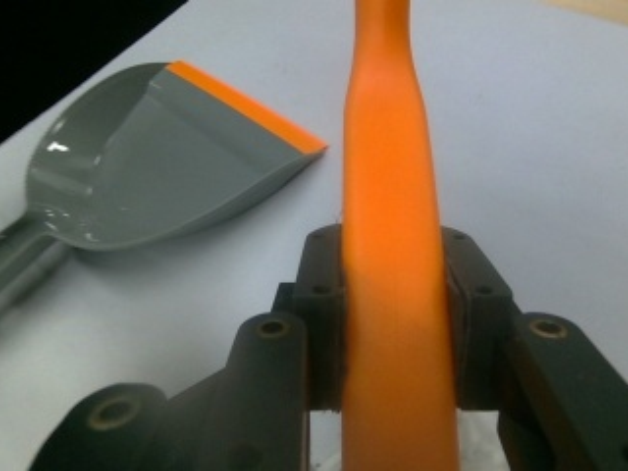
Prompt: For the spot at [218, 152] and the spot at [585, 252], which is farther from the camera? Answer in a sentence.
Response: The spot at [218, 152] is further.

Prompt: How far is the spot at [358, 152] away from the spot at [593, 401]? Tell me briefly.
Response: 71 mm

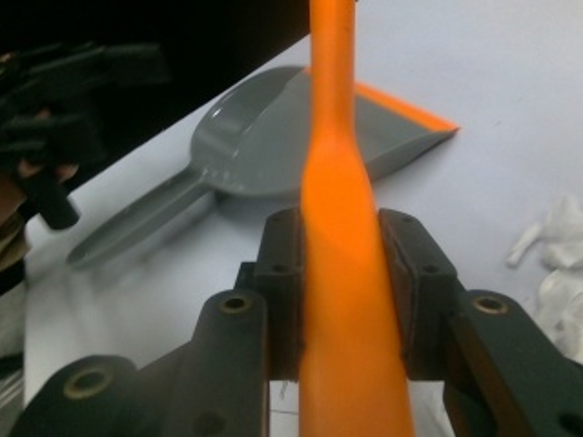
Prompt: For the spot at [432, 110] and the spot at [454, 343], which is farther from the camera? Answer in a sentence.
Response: The spot at [432, 110] is further.

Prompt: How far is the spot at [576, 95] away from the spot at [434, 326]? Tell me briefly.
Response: 236 mm

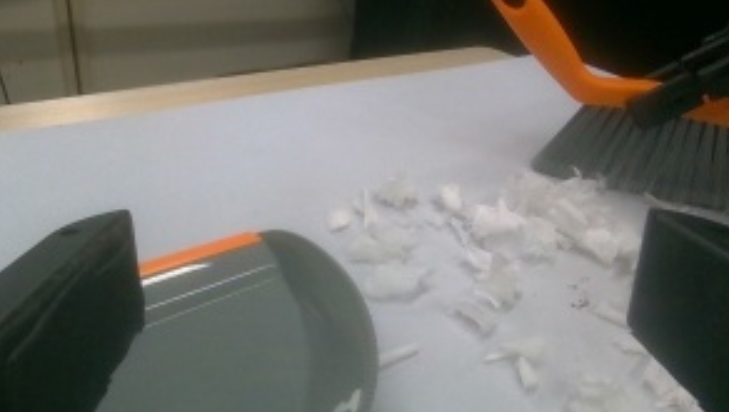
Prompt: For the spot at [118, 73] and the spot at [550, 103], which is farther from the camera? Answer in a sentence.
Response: The spot at [118, 73] is further.

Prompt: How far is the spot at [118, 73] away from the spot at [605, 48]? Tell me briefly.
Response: 1201 mm

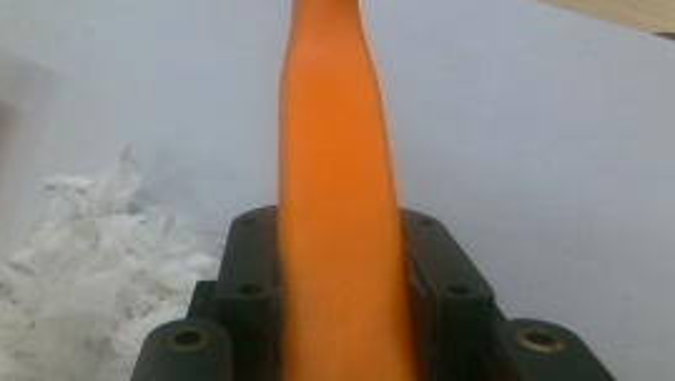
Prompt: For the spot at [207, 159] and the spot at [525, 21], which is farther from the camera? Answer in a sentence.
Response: The spot at [525, 21] is further.

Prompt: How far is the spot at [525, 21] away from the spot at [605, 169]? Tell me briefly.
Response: 110 mm

